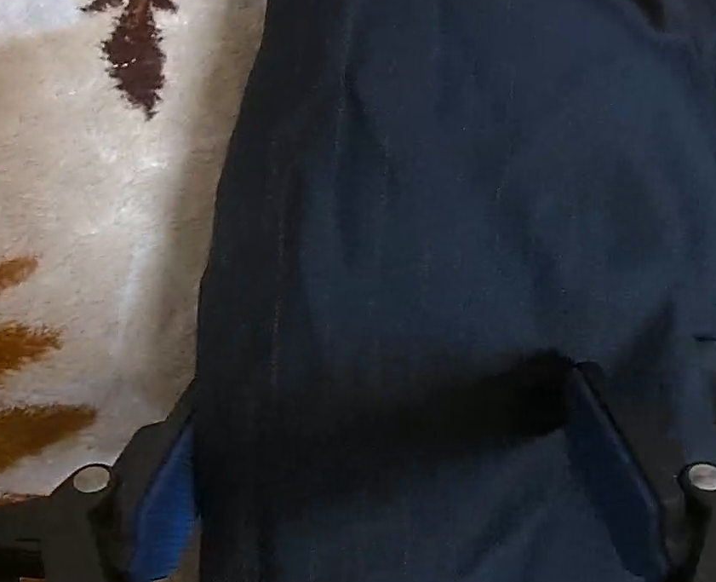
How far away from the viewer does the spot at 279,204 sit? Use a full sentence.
The camera's distance to the spot at 279,204 comes out to 105 millimeters.
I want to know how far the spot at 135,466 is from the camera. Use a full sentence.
From the lens, the spot at 135,466 is about 86 millimeters away.
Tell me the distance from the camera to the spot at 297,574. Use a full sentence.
The camera depth at the spot at 297,574 is 100 millimeters.
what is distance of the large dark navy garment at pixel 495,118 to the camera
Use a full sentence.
The camera depth at the large dark navy garment at pixel 495,118 is 118 millimeters.
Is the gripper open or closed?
It is open.
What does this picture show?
It shows a gripper's two fingers over dark navy fabric lying on a cream, patterned, fuzzy surface.
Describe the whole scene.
A dark navy piece of fabric, which looks like a garment, covers most of the view. To its left is a soft, cream-coloured surface with dark reddish-brown and orange-brown markings. Two gripper fingers with blue inner pads reach in from the bottom corners.
